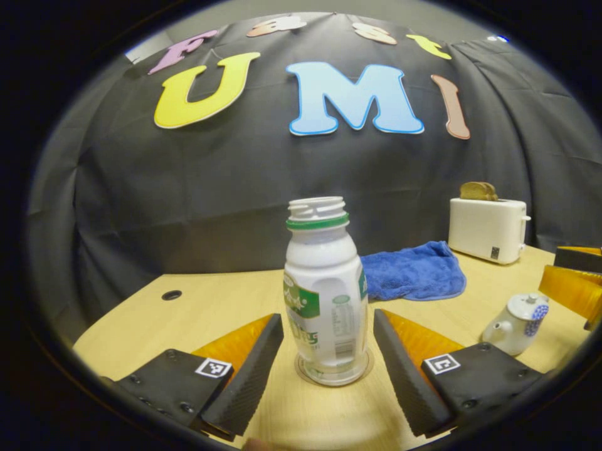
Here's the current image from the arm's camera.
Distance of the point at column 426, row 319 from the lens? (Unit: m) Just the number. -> 0.228
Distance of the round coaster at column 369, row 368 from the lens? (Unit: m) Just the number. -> 0.164
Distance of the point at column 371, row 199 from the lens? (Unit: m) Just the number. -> 0.499
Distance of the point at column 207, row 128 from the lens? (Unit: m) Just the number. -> 0.440
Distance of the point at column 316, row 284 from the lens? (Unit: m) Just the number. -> 0.109
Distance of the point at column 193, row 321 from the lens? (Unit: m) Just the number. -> 0.296
